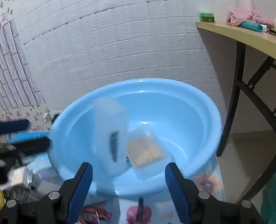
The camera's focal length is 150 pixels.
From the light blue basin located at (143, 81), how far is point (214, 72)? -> 51.5 cm
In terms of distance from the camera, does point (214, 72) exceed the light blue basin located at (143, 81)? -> Yes
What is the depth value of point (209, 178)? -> 20.5 cm
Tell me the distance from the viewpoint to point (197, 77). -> 69.2 cm
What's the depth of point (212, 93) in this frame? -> 72.7 cm
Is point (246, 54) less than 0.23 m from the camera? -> No
